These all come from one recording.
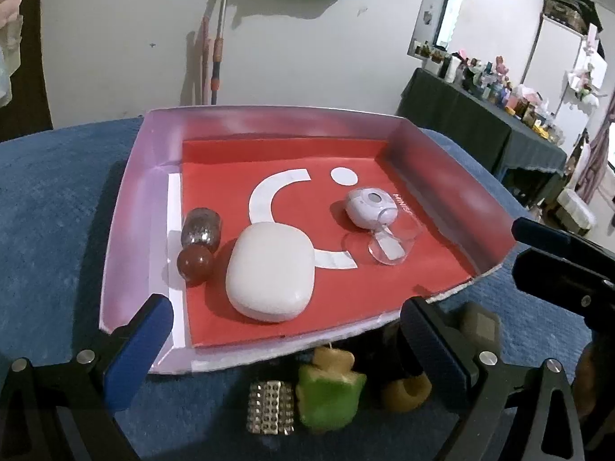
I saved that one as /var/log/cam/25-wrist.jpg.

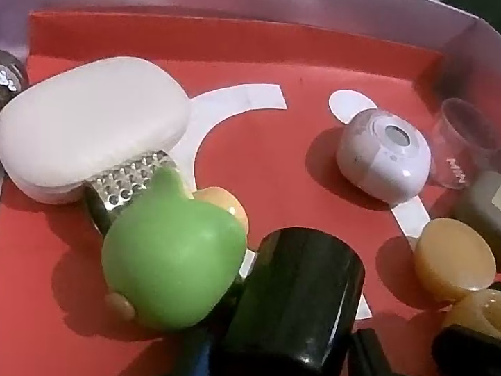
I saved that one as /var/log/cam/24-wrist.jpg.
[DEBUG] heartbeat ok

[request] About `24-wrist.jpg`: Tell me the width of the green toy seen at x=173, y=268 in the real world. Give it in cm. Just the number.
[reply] 3.7
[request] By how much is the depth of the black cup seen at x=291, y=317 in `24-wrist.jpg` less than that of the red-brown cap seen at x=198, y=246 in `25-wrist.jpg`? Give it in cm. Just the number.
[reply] 7.4
